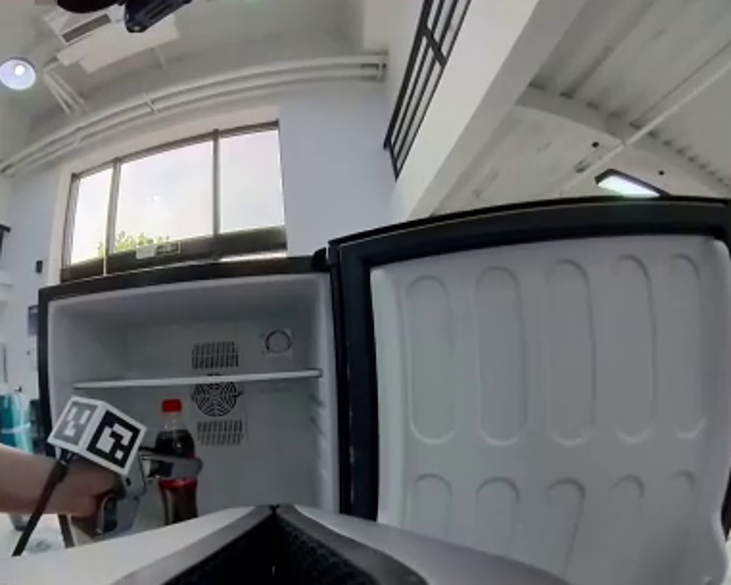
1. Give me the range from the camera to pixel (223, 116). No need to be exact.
3.5 m from the camera.
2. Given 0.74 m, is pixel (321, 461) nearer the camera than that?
Yes.
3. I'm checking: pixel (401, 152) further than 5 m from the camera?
No.
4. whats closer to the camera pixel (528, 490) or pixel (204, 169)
Pixel (528, 490), I think.
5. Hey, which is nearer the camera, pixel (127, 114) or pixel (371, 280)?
Pixel (371, 280) is in front.
